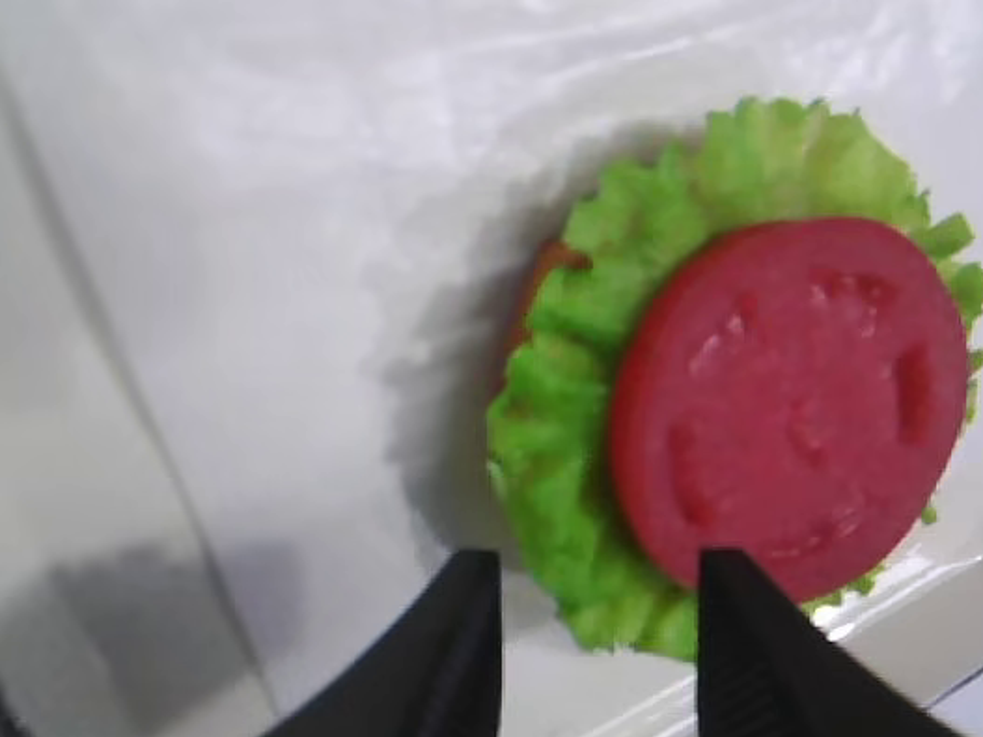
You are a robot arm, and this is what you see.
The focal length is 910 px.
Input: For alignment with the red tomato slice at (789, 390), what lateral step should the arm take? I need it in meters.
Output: Right 0.037 m.
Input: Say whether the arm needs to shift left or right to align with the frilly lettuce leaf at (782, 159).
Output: Right.
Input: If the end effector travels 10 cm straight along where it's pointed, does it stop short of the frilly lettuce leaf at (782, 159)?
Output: No.
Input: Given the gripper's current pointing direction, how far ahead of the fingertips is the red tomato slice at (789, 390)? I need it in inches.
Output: 2.4 in.
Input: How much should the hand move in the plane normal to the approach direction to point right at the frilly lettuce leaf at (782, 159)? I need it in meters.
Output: Right 0.034 m, then up 0.051 m.
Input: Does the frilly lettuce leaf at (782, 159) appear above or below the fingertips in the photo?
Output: Above.
